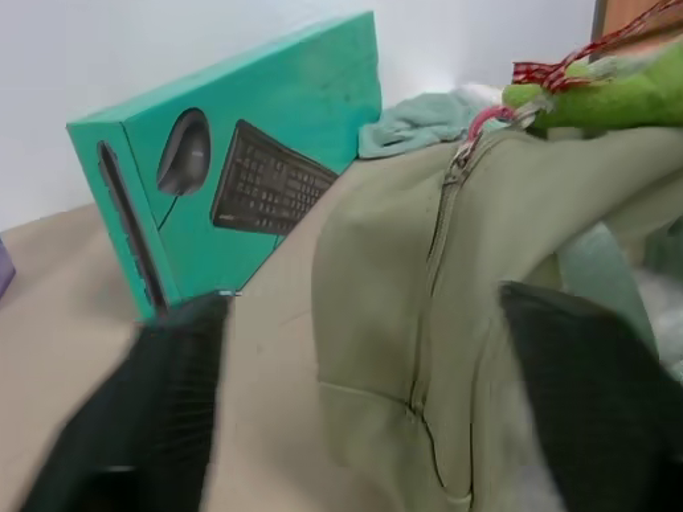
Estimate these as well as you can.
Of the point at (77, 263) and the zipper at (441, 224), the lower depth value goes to the zipper at (441, 224).
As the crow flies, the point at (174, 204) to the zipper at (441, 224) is 22.0 cm.
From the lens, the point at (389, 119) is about 68.5 cm away.
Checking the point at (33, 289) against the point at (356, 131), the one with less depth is the point at (33, 289).
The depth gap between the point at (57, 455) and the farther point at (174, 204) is 27.5 cm.
